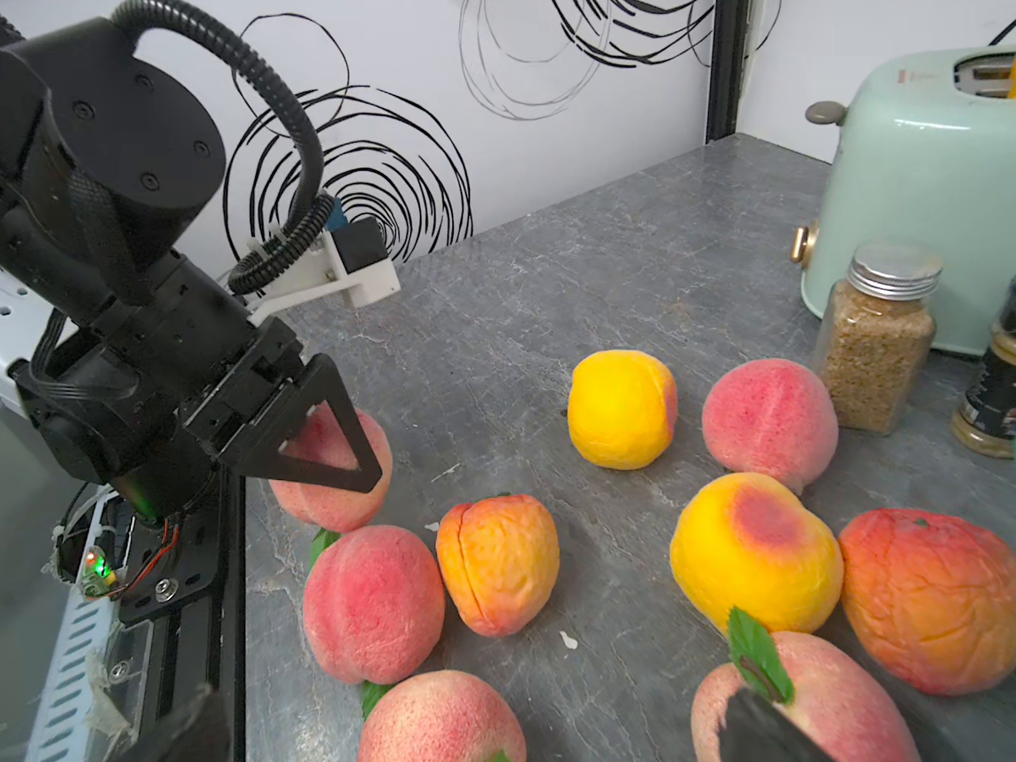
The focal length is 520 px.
**Can u tell how long the jar at pixel [876, 334] is
Reply in plain English.**
It measures roughly 0.113 meters.

**Find the real distance, not the image one, between the pink peach at pixel [768, 407] and the toaster at pixel [1014, 183]. Reply in plain English.**
~0.185 meters

